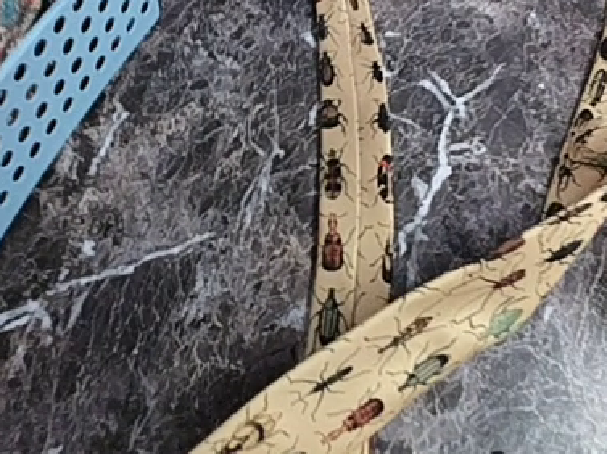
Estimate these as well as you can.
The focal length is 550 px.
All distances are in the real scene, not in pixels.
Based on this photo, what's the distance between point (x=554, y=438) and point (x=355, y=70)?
about 0.216 m
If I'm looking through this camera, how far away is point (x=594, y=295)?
about 0.254 m
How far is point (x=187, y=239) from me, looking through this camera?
about 0.262 m
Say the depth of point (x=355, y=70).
about 0.295 m
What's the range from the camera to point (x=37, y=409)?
about 0.227 m
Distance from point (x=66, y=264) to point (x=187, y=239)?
about 0.062 m
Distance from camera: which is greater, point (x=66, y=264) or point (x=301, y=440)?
point (x=66, y=264)
